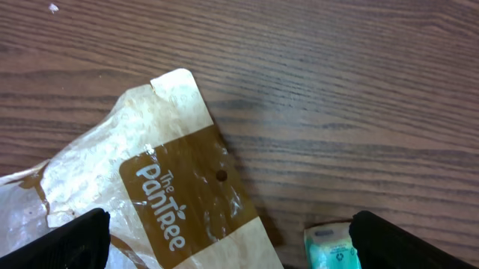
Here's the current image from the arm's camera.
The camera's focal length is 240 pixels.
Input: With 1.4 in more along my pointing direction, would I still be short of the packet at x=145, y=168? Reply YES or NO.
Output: YES
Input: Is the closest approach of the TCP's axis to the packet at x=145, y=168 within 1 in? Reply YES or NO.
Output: NO
